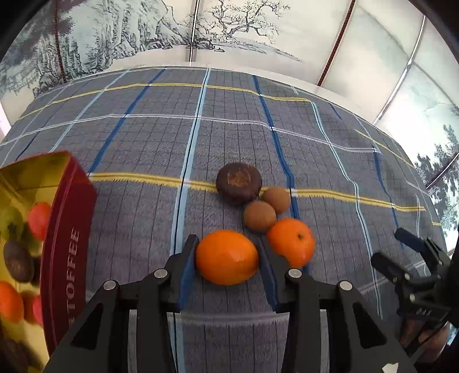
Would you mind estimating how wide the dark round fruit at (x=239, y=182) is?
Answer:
roughly 1.4 inches
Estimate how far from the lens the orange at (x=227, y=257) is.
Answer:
Maybe 3.7 inches.
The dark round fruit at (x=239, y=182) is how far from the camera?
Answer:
5.5 inches, roughly.
